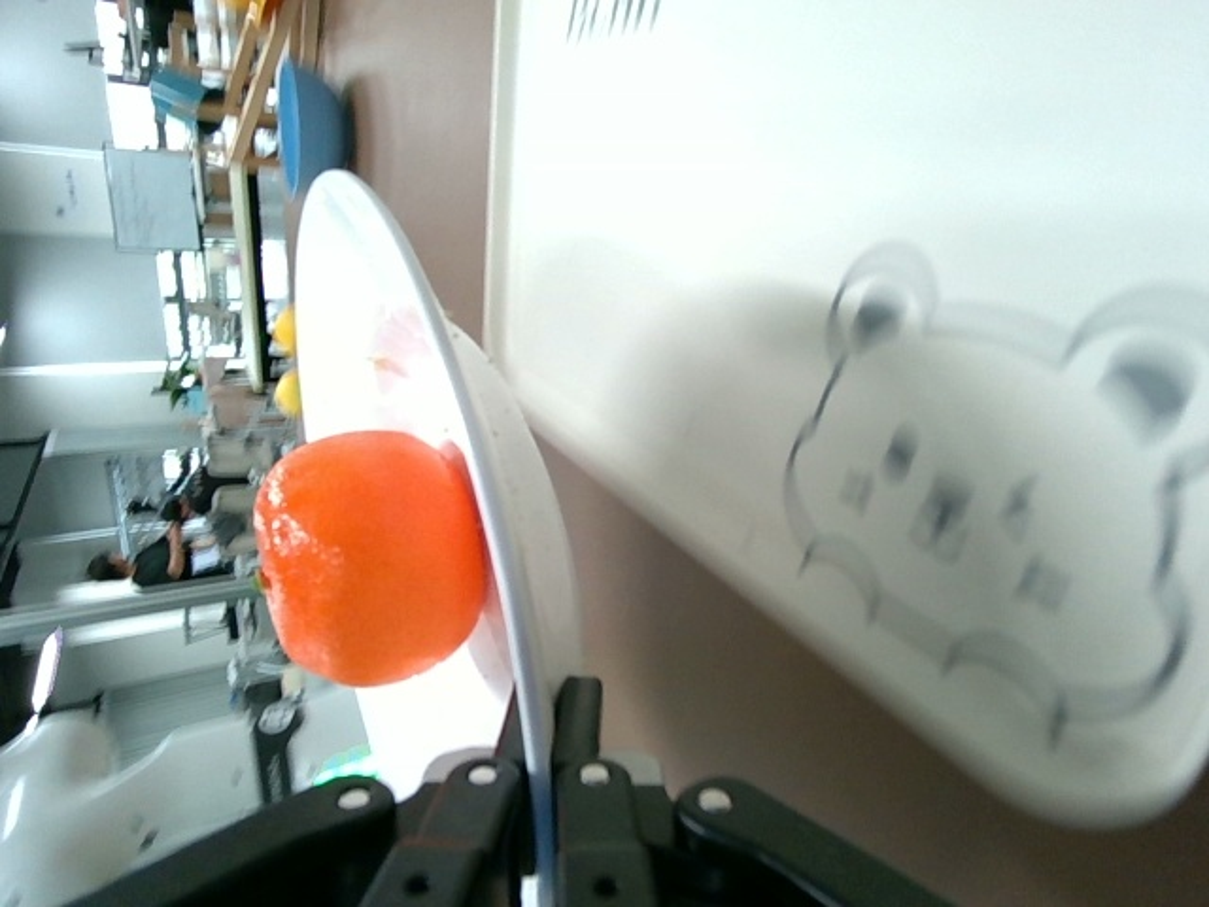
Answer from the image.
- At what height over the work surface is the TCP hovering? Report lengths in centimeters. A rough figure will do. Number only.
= 10
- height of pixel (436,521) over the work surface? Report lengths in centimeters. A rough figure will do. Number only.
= 11
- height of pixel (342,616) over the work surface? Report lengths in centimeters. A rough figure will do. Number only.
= 13
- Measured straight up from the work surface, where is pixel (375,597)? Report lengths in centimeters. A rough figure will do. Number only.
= 12
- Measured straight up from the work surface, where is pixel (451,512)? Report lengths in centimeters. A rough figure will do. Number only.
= 10
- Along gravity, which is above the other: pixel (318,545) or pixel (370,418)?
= pixel (318,545)
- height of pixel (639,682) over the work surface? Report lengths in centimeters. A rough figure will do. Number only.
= 0
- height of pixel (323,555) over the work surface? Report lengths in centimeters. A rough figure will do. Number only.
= 14
